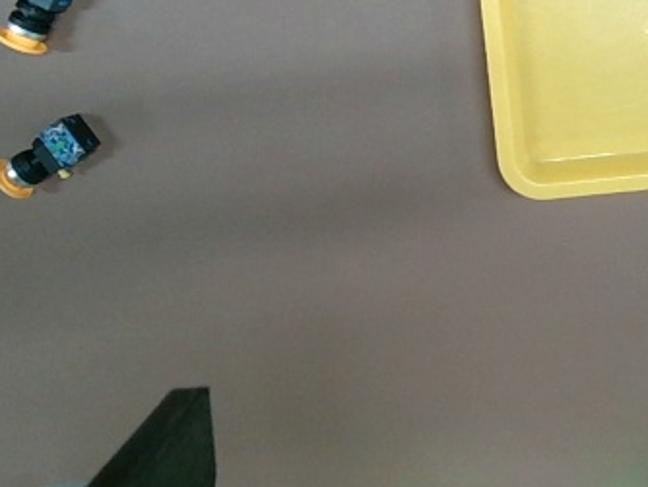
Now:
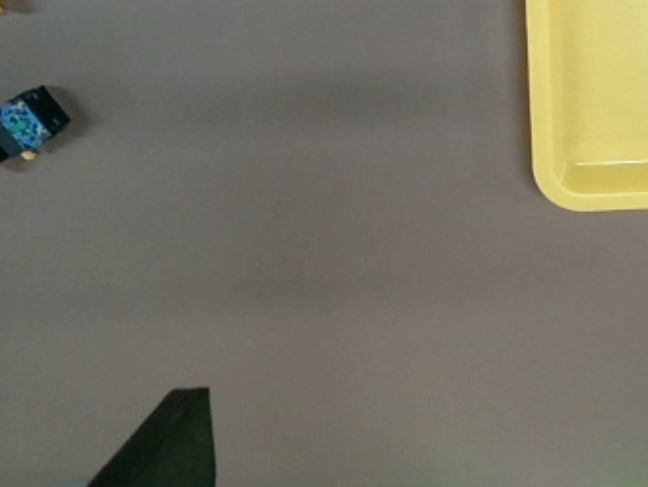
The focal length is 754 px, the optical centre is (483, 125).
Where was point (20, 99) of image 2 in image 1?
[60, 123]
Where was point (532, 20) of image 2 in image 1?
[489, 32]
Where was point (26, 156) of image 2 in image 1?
[62, 174]
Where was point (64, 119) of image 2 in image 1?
[96, 141]
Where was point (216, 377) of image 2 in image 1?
[225, 382]
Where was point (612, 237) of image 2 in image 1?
[574, 228]
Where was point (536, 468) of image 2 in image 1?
[524, 462]
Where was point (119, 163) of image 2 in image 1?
[141, 180]
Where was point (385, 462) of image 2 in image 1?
[382, 463]
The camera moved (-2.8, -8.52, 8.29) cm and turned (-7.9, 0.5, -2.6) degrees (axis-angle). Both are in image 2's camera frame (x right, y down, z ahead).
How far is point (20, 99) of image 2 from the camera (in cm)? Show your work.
Match in image 1: (60, 123)
Lens distortion: small
Without the rotation = (60, 123) rotated by (7.9, -0.5, 2.6) degrees = (49, -2)
Parallax in y = -2 - 99 = -101 px
Pixels from centre = -2 - 125 = -127 px
Depth = (focal length · move down - pixels from centre · move ahead) / parallax = (754 · (-8.52) - (-127) · 8.29) / (-101) = (-6424.08 - (-1052.83)) / (-101) = -5371.25 / (-101) = 53.2 cm
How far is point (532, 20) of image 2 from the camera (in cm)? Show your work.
Match in image 1: (489, 32)
Lens distortion: small
Without the rotation = (489, 32) rotated by (7.9, -0.5, 2.6) degrees = (489, -76)
Parallax in y = -76 - 20 = -96 px
Pixels from centre = -76 - 125 = -201 px
Depth = (focal length · move down - pixels from centre · move ahead) / parallax = (754 · (-8.52) - (-201) · 8.29) / (-96) = (-6424.08 - (-1666.29)) / (-96) = -4757.79 / (-96) = 49.6 cm
